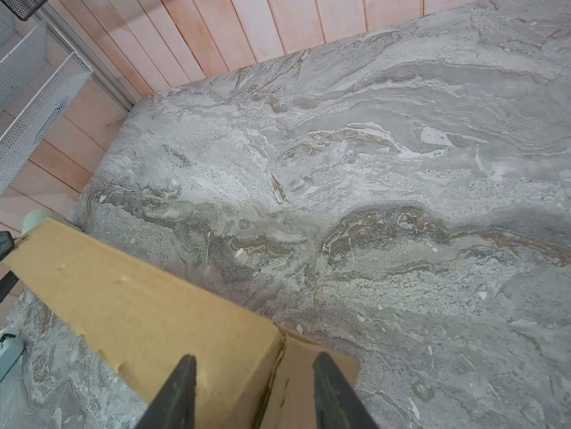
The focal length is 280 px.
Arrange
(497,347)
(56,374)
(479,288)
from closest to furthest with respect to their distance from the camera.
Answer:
(497,347) < (479,288) < (56,374)

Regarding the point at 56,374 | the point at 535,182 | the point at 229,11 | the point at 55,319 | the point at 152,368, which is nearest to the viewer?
the point at 152,368

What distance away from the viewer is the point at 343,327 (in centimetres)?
26.5

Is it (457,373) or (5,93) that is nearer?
(457,373)

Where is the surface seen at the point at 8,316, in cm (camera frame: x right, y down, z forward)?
(-53.0, 18.4, 47.5)

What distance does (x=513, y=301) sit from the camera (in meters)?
0.234

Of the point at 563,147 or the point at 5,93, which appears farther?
the point at 5,93

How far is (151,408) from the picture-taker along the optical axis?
6.7 centimetres

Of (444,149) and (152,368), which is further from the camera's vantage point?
(444,149)

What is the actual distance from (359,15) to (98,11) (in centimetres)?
53.1

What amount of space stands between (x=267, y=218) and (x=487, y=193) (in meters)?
0.224

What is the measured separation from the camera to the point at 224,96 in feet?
1.763

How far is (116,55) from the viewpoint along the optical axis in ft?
2.049

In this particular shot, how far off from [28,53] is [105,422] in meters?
0.619

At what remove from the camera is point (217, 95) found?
551 mm

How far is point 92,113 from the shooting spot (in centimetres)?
66.9

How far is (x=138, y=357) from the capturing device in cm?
11.9

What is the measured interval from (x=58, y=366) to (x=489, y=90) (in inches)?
25.25

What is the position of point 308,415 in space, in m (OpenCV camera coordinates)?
(0.010, 0.086, 0.130)

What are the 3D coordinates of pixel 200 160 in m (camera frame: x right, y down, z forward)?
(-0.150, -0.088, 0.469)

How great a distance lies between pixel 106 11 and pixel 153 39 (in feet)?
0.341

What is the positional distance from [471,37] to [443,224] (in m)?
0.248

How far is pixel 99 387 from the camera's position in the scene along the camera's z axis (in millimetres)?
329
